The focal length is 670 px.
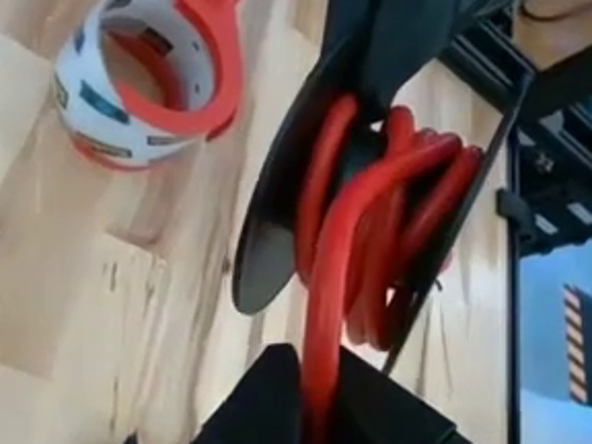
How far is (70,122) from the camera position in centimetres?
33.5

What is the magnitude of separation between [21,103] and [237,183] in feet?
0.45

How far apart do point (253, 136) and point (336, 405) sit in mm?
362

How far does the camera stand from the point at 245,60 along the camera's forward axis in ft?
1.48

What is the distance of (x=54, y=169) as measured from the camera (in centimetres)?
33.0

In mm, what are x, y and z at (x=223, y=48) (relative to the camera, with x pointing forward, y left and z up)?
(354, 39, 91)

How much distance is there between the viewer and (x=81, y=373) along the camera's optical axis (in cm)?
30.5

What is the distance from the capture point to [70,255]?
32.1cm

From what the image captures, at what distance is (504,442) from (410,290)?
0.44m

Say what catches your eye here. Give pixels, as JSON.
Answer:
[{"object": "coil", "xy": [385, 212]}]

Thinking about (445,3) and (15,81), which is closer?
(445,3)

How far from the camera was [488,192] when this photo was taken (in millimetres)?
611

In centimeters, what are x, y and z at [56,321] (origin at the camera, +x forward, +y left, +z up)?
(30.5, 11.4, -4.8)

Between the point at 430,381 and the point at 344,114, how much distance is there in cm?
38.4

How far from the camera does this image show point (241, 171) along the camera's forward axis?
1.367ft

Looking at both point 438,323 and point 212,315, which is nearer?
point 212,315

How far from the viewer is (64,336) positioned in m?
0.30

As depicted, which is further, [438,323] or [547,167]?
[547,167]
